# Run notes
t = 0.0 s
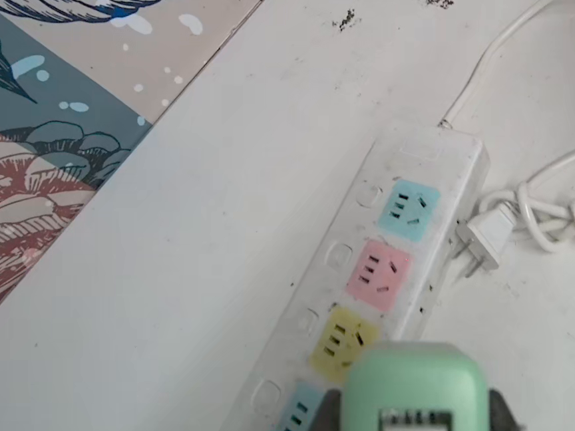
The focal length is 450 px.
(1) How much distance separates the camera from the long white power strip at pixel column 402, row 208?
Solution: 11.1 inches
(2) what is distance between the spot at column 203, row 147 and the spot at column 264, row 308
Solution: 7.4 inches
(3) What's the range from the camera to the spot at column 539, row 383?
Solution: 8.8 inches
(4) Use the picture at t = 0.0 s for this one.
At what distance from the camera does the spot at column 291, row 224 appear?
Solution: 14.5 inches
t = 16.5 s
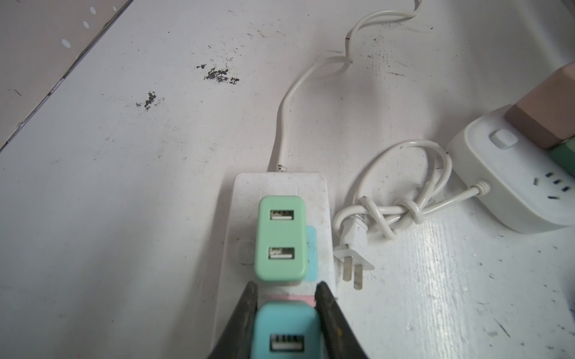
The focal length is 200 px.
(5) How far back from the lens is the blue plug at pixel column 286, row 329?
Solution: 2.9 inches
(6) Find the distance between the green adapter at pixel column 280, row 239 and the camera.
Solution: 3.9 inches
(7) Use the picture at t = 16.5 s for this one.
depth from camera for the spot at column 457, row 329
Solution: 5.6 inches
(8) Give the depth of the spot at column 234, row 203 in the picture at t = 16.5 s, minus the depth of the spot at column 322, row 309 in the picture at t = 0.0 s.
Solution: -5.0 inches
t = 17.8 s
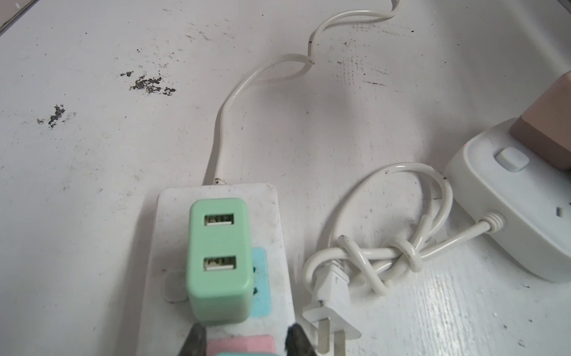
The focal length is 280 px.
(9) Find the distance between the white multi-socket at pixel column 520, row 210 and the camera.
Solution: 7.6 inches
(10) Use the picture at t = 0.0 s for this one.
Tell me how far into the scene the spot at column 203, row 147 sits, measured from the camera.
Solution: 18.6 inches
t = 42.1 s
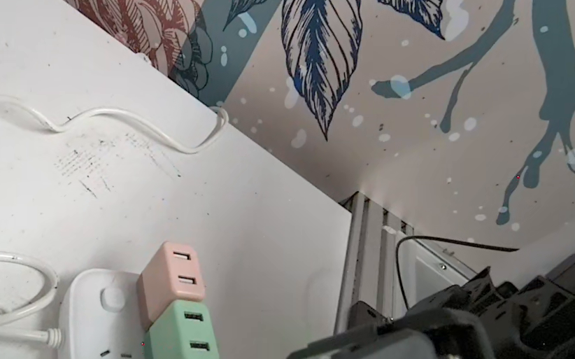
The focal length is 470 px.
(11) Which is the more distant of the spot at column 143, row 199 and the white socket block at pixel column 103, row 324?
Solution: the spot at column 143, row 199
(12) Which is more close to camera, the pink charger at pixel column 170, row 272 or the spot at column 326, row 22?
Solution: the pink charger at pixel column 170, row 272
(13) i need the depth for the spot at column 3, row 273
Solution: 11.2 inches
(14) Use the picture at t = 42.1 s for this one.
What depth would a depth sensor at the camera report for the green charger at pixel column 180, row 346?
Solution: 9.9 inches
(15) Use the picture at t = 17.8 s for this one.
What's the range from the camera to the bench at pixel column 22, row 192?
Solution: 7.5 inches
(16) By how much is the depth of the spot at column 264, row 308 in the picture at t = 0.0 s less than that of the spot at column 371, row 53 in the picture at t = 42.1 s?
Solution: 10.6 inches
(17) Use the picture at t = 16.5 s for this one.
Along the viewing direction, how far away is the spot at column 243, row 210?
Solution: 6.1 inches
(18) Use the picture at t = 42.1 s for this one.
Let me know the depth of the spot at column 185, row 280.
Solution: 11.2 inches
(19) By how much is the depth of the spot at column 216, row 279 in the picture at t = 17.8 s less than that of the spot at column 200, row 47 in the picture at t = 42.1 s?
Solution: 21.6 inches
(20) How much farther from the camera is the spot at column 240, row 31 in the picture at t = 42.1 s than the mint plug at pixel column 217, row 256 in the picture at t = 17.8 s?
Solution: 20.6 inches
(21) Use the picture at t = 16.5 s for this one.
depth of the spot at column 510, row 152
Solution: 6.6 inches
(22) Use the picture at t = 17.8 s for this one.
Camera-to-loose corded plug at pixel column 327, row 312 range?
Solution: 5.8 inches
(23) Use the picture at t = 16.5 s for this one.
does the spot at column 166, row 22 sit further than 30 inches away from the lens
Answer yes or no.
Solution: no
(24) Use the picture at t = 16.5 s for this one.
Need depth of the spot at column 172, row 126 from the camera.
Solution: 9.2 inches
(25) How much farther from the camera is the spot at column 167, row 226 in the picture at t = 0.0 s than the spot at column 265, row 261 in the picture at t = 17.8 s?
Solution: 11.6 inches
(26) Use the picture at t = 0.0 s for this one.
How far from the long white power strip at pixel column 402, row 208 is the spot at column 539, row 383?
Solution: 4.8 inches
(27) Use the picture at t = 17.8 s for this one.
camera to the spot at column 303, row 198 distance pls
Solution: 8.5 inches
